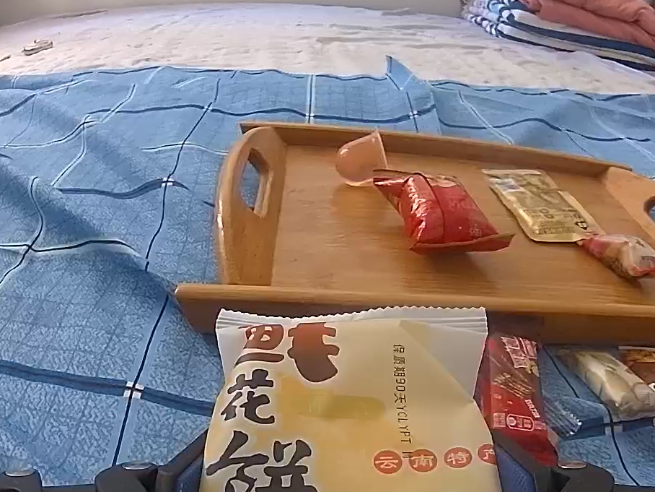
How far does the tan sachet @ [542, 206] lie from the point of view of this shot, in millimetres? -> Approximately 392 millimetres.
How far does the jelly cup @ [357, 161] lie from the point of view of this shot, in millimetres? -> Approximately 372 millimetres.
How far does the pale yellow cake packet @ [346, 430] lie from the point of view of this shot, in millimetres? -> Approximately 134 millimetres.
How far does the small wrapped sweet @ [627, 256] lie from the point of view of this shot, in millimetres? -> Approximately 316 millimetres.
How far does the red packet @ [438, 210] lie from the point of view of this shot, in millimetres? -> Approximately 309 millimetres.
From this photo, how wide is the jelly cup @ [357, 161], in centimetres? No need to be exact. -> Approximately 4 centimetres.
